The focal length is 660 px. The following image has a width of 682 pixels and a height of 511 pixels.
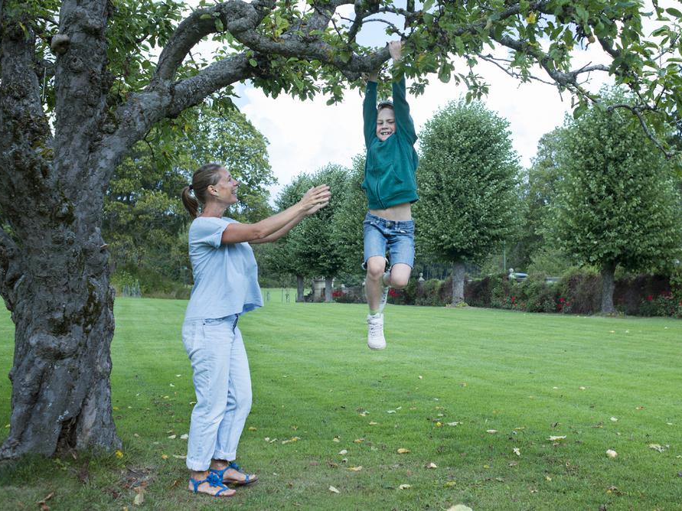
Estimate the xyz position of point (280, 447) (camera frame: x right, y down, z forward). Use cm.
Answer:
(-61, 193, 661)

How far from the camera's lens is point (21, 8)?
6066 mm

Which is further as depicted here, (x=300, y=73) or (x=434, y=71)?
(x=300, y=73)

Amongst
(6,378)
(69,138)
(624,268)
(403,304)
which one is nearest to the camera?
(69,138)

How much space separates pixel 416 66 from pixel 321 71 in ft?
10.4

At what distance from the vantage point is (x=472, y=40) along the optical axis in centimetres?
497

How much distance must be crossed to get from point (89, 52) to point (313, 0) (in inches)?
90.1

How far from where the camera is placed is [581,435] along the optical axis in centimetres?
694

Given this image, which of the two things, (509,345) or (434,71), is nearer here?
(434,71)

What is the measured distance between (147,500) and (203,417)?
2.59 feet

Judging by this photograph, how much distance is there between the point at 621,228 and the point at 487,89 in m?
23.5

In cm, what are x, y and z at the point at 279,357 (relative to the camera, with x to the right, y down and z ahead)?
(-126, 208, 1341)

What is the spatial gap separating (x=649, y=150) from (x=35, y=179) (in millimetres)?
27321

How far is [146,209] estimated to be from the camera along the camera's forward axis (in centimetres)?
4820

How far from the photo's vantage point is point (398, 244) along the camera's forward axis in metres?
6.07

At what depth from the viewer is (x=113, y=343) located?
1564 cm

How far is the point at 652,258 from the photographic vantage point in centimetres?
2806

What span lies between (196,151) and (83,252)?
4179 centimetres

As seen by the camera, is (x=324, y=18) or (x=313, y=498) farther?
(x=324, y=18)

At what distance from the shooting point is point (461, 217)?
36.8 meters

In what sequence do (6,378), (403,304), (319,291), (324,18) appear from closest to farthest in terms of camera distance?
1. (324,18)
2. (6,378)
3. (403,304)
4. (319,291)

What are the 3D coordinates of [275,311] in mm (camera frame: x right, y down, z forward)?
(-2863, 2477, 28944)

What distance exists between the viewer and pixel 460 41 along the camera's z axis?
4.68 meters
